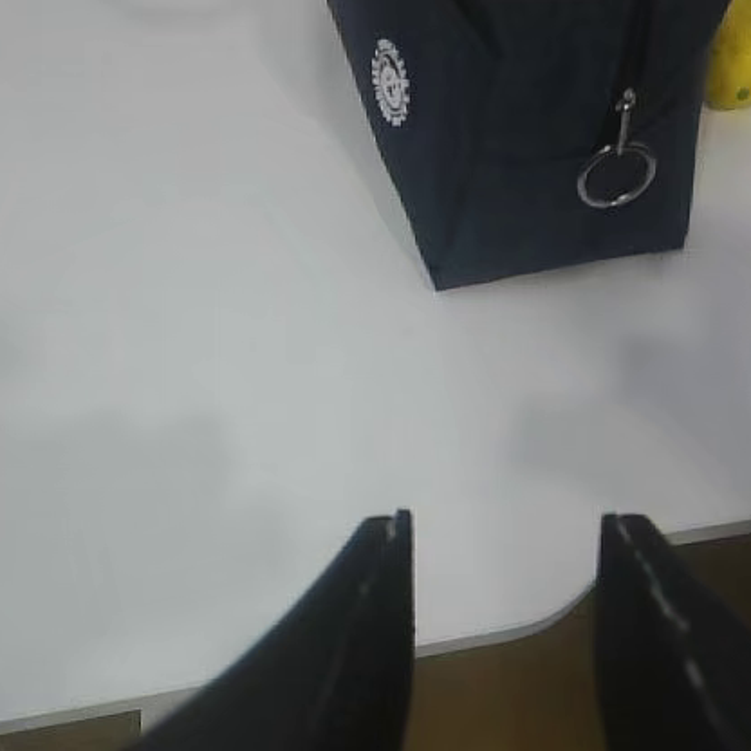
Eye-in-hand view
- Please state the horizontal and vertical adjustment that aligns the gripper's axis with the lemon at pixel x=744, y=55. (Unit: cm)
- 11.9 cm to the right, 4.9 cm up
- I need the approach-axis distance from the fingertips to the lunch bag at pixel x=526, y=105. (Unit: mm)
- 208 mm
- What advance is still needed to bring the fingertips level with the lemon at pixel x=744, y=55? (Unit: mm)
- 354 mm
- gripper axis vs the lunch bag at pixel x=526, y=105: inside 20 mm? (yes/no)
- no
